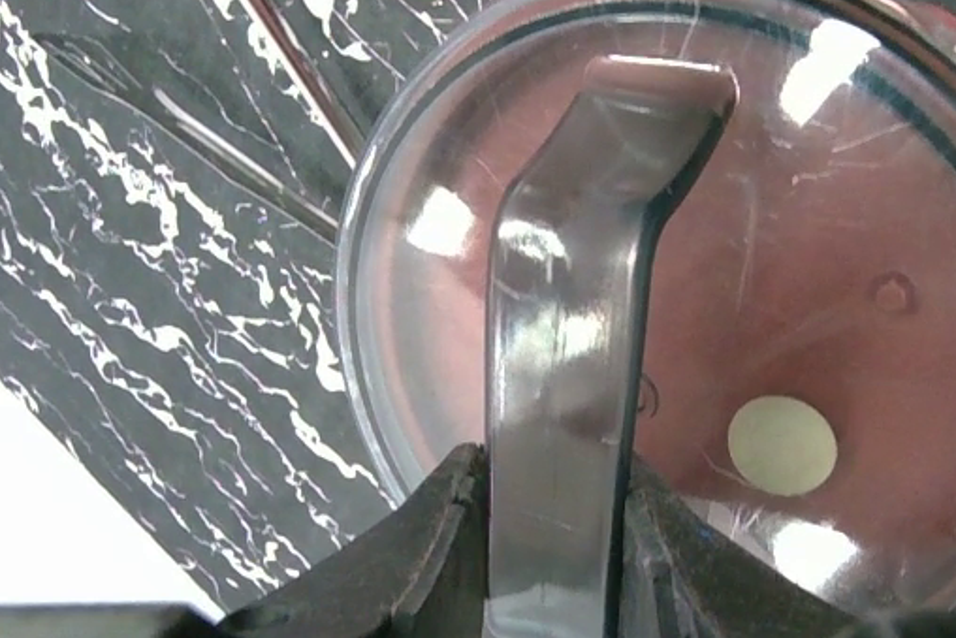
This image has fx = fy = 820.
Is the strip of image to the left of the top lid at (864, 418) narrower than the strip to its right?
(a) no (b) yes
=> (a) no
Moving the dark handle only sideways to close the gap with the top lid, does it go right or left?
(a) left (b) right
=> (b) right
